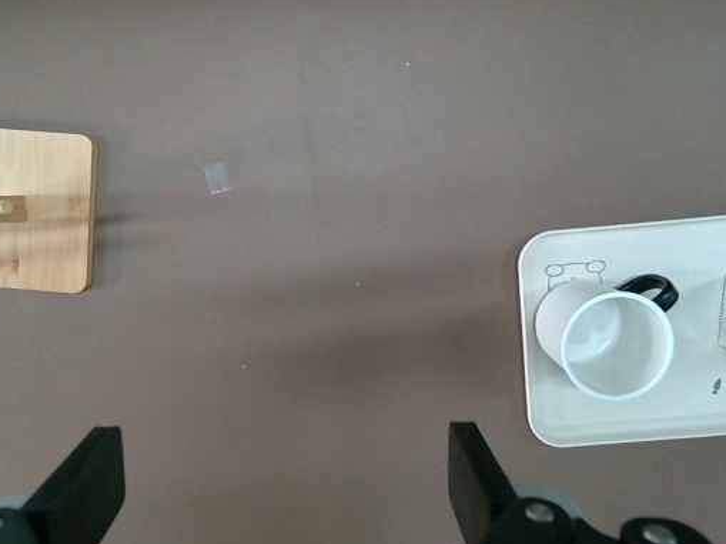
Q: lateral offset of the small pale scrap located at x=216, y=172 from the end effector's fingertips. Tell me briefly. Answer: 9.8 cm to the left, approximately.
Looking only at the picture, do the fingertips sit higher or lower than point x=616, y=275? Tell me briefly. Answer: In the picture, the fingertips appear lower than point x=616, y=275.
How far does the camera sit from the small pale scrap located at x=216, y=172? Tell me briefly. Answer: Roughly 55.0 cm.
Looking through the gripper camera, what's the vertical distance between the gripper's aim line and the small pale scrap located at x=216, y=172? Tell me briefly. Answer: 8.3 cm up in the tool frame.
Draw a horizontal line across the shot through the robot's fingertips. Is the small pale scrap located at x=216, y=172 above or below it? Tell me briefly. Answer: In the shot, the small pale scrap located at x=216, y=172 is above the robot's fingertips.
